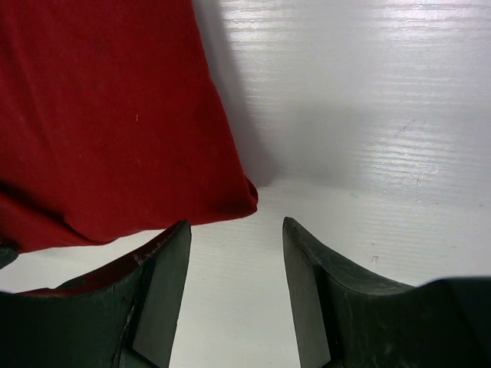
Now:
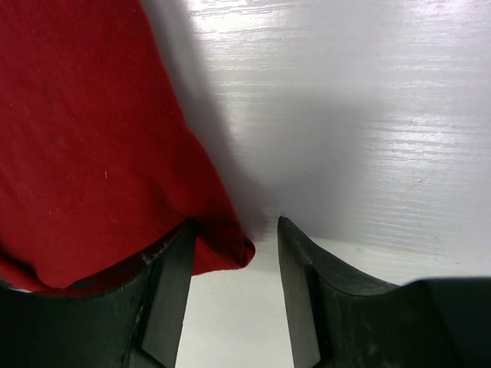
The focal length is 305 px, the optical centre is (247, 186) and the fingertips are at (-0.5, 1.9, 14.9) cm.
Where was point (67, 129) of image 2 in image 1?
[109, 76]
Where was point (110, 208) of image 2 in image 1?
[136, 150]
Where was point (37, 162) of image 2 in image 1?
[77, 107]
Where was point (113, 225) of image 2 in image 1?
[136, 165]
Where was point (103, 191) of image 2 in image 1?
[132, 133]
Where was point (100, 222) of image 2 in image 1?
[125, 163]
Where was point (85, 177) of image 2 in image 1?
[118, 120]
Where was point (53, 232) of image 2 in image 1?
[81, 175]
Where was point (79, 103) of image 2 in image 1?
[124, 51]
